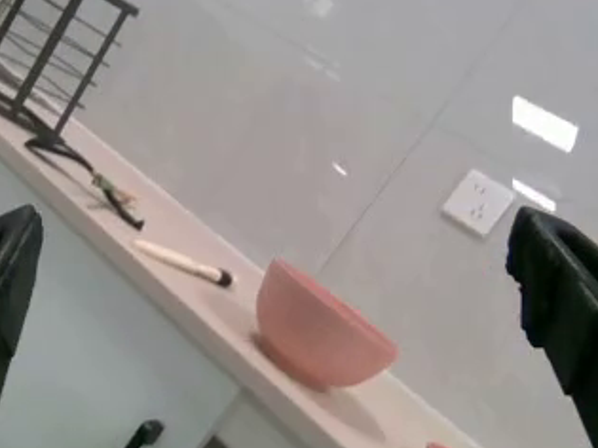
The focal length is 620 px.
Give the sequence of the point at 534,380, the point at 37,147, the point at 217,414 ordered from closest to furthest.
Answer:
the point at 217,414 < the point at 37,147 < the point at 534,380

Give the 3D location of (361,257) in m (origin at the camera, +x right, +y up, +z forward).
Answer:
(0.105, -0.059, 1.103)

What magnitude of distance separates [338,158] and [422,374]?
409 millimetres

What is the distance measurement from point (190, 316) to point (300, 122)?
2.498 ft

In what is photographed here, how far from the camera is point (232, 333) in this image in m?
0.520

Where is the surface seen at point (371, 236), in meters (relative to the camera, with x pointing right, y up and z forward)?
(0.122, -0.023, 1.106)

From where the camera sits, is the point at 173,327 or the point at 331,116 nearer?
the point at 173,327

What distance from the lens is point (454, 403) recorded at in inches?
39.22

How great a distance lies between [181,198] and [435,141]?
50.6 centimetres

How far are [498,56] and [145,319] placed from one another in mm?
816

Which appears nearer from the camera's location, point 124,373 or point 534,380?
point 124,373

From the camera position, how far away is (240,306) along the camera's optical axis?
25.67 inches

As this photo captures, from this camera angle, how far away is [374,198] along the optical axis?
1118 millimetres

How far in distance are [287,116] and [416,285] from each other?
0.411 meters

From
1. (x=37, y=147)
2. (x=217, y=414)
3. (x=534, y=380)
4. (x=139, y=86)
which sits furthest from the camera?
(x=139, y=86)

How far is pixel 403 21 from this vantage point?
3.827 ft

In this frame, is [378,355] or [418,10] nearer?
[378,355]

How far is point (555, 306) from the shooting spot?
11.6 centimetres

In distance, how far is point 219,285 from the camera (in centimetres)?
67.6

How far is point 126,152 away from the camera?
4.392 ft

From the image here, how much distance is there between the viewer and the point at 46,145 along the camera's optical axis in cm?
66.5

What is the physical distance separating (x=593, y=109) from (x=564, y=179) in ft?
0.386

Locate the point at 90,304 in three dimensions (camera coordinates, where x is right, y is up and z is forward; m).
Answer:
(-0.192, -0.074, 0.553)
